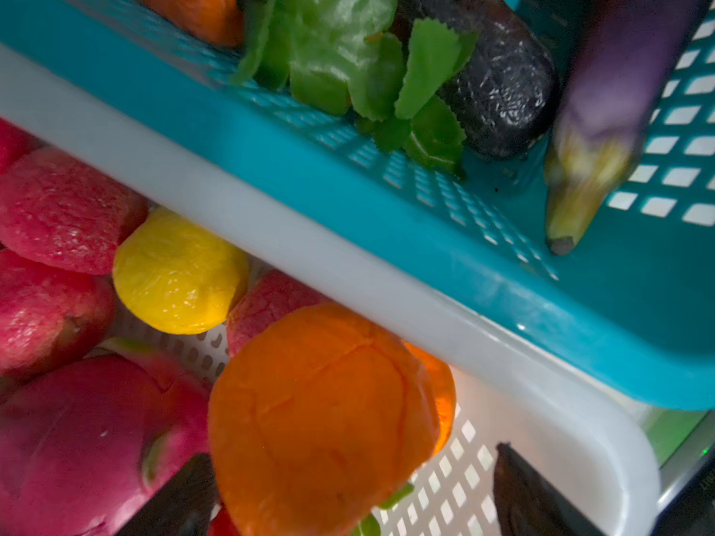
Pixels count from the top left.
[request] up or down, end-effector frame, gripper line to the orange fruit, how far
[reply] Jog 2.5 centimetres up.
